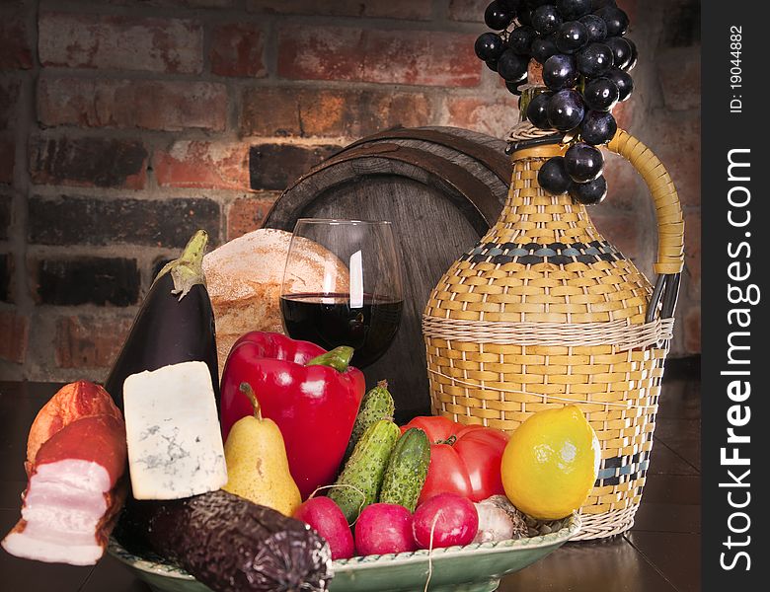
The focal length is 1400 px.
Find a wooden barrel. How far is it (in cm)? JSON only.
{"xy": [421, 218], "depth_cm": 144.3}
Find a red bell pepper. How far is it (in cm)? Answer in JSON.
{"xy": [296, 399], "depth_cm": 105.4}
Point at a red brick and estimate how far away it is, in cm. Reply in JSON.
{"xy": [379, 56], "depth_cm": 189.3}
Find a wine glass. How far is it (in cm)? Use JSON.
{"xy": [344, 285], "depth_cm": 120.2}
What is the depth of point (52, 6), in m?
1.863
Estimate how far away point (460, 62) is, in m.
1.895
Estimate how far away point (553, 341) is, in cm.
110.1
